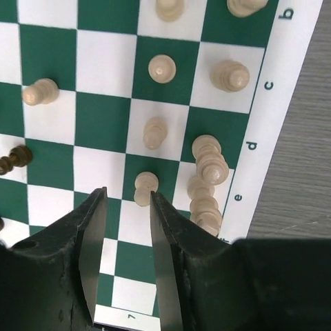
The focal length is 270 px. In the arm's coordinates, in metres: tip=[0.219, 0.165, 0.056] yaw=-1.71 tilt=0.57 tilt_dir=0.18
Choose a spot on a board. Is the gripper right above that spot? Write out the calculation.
Board: at (97, 69)
Where the gripper would land: (138, 173)
Gap right in the image ≈ -0.028 m
Gap up in the image ≈ 0.068 m
Image right, in the arm's axes = (cos(yaw), sin(yaw)) = (cos(-1.71), sin(-1.71)) = (-0.139, -0.990)
Image up, in the arm's axes = (-sin(yaw), cos(yaw)) = (0.990, -0.139)
Move = gap right × image right + gap up × image up = -0.028 × (-0.139, -0.990) + 0.068 × (0.990, -0.139) = (0.071, 0.018) m
New position = tip + move = (0.219, 0.165) + (0.071, 0.018) = (0.290, 0.183) m
Length of the move = √(0.071² + 0.018²) = 0.073 m
Lined up (within 0.02 m)? 0.073 ≥ 0.02, so no
